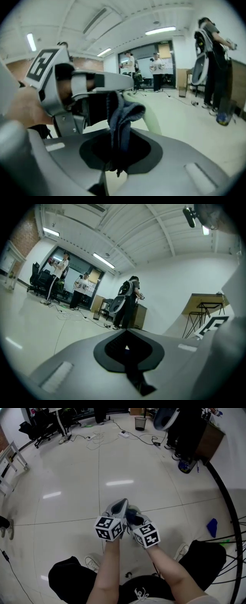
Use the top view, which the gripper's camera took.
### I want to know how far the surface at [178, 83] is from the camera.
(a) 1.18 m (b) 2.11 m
(b) 2.11 m

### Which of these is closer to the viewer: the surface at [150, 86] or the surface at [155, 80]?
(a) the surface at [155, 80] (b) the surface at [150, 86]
(a) the surface at [155, 80]

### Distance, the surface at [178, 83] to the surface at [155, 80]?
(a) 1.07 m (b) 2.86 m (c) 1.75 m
(a) 1.07 m

